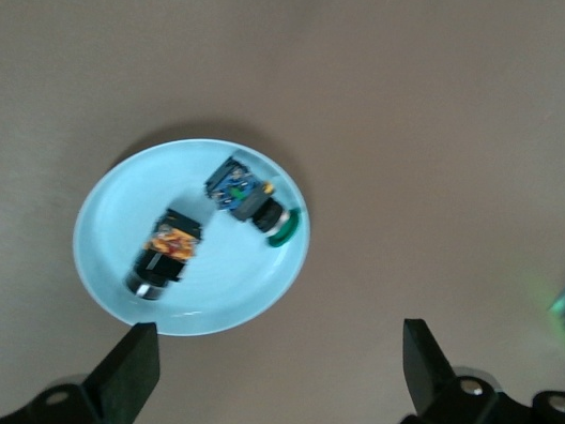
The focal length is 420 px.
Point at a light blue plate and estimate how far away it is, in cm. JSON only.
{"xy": [235, 278], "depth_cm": 38.5}
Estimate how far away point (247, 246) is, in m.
0.374
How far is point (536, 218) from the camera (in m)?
0.466
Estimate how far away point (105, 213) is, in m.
0.326
